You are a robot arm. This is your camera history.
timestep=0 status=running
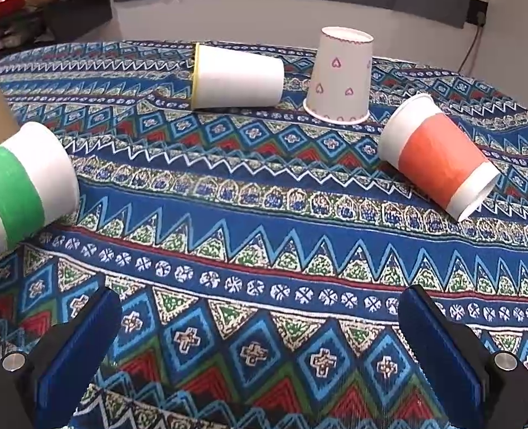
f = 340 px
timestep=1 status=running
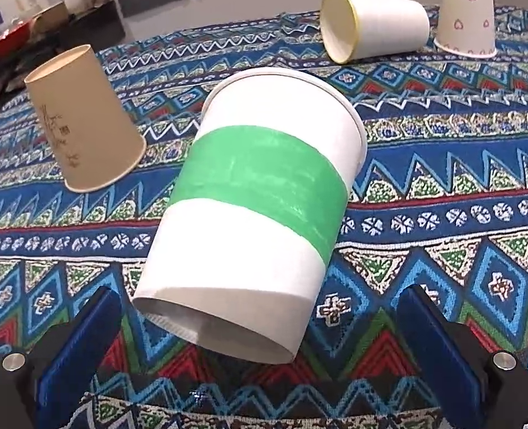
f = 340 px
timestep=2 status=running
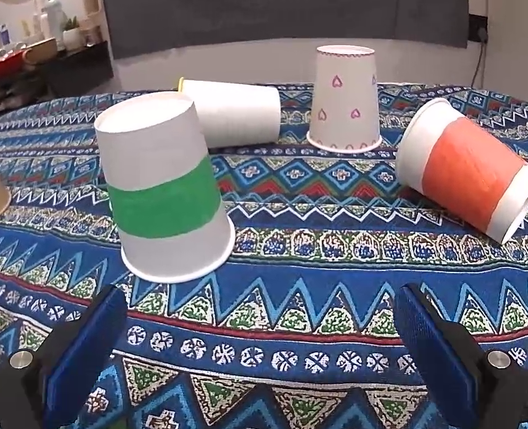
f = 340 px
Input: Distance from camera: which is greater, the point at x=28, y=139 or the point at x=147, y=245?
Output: point at x=28, y=139
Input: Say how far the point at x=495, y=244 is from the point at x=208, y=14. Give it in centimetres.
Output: 98.8
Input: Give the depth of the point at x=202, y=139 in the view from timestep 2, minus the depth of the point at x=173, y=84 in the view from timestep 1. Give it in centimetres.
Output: -15.4
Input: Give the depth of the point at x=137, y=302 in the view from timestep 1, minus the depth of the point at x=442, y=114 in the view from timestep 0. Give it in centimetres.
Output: -14.4
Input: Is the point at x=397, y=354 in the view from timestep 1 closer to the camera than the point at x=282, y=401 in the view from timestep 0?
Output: yes
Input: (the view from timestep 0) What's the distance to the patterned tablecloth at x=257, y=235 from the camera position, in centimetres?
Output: 23.5
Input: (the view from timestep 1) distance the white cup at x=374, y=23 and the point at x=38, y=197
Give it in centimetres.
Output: 31.0
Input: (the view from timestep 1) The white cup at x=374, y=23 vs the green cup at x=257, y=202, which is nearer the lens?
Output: green cup
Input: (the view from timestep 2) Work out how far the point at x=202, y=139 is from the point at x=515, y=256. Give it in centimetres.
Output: 20.9
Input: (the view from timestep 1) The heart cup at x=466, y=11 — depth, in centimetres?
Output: 25.0
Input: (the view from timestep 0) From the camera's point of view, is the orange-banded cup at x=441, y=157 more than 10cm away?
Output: yes
